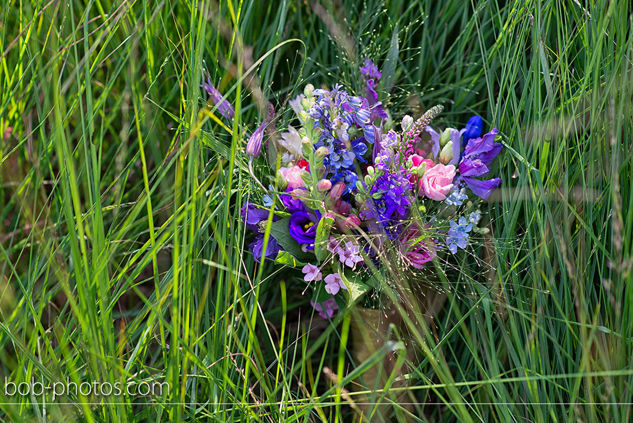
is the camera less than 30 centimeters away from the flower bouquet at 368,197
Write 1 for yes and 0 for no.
0
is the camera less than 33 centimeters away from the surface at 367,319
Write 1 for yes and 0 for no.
0
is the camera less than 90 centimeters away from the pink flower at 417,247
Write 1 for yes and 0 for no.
1
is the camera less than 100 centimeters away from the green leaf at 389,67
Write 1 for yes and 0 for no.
1
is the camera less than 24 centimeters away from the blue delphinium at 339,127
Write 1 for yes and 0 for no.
0
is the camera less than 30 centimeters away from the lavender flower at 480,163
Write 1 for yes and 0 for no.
0
